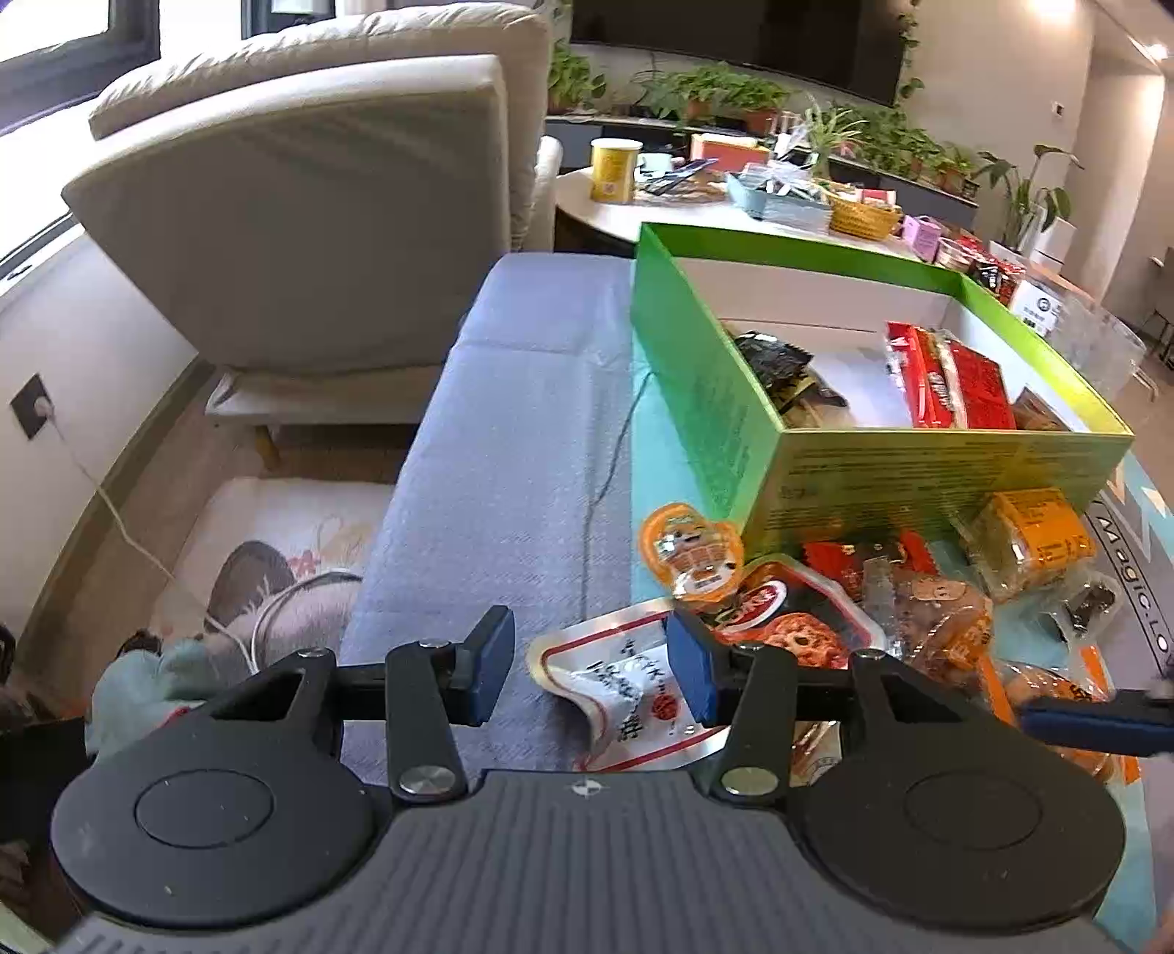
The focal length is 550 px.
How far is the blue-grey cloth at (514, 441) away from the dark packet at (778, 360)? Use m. Around 0.146 metres
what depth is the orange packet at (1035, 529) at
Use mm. Around 187 millimetres
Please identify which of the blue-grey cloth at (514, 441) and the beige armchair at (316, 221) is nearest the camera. The blue-grey cloth
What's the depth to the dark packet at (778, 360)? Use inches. Around 10.9 inches
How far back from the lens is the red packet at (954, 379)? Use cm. Around 25.8 centimetres
